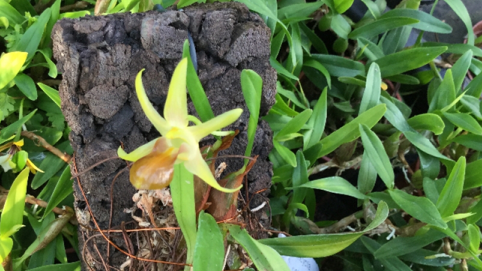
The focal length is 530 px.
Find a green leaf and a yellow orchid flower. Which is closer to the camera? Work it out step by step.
Green leaf: at (322, 240), depth ≈ 22.6 cm
Yellow orchid flower: at (173, 138), depth ≈ 18.7 cm
Comparison: 18.7 < 22.6
Closer to the camera: yellow orchid flower
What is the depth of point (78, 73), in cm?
23.5
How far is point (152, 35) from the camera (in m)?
0.239
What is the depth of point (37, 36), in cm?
29.7
